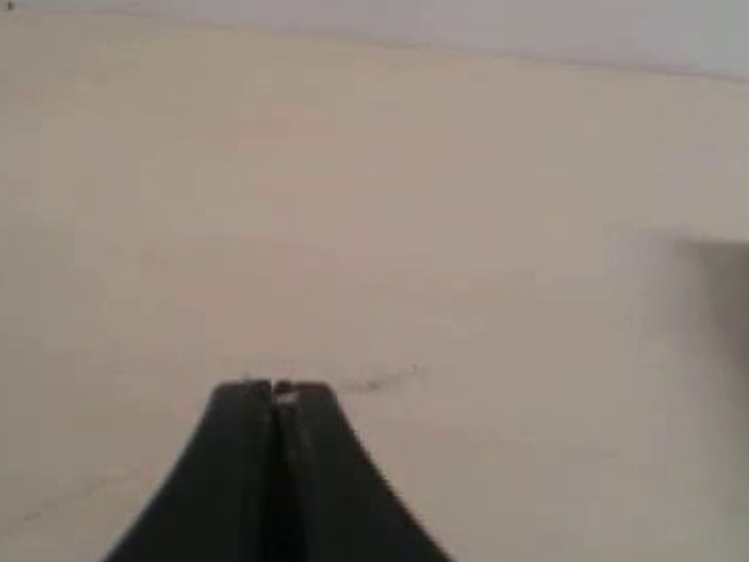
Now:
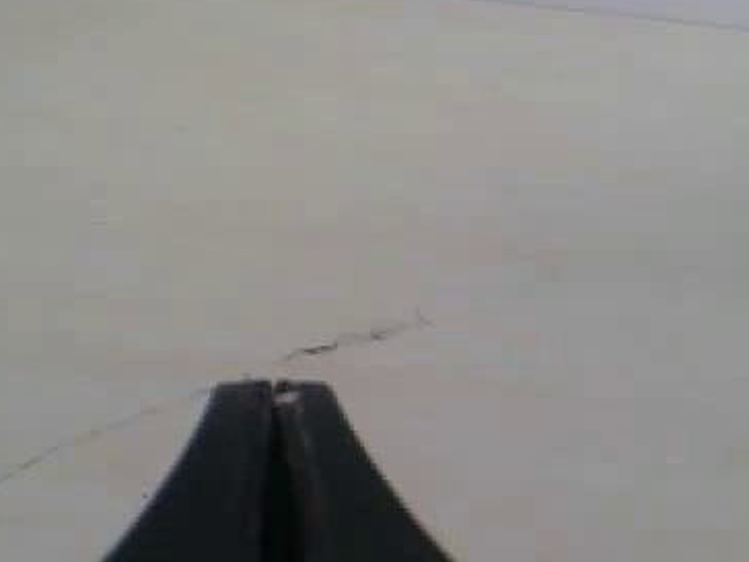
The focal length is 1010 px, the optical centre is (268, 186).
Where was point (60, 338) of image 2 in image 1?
[59, 393]
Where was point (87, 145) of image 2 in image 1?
[85, 201]
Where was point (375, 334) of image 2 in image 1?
[371, 386]
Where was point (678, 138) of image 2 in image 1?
[666, 190]
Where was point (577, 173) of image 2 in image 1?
[568, 225]
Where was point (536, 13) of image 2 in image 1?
[524, 69]
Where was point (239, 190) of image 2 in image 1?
[235, 244]
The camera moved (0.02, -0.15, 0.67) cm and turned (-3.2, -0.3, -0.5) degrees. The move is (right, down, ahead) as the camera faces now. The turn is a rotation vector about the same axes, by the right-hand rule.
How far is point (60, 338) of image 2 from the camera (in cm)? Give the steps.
Same point in image 1: (59, 393)
Lens distortion: small
Corrected for the turn = (59, 393) rotated by (3.2, 0.3, 0.5) degrees = (65, 333)
Shift in x = 65 - 60 = 5 px, too small to triangulate
Estimated depth ≈ 38.0 cm
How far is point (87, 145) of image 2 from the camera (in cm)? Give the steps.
Same point in image 1: (85, 201)
Lens distortion: small
Corrected for the turn = (85, 201) rotated by (3.2, 0.3, 0.5) degrees = (90, 143)
Shift in x = 90 - 87 = 3 px, too small to triangulate
Estimated depth ≈ 48.9 cm
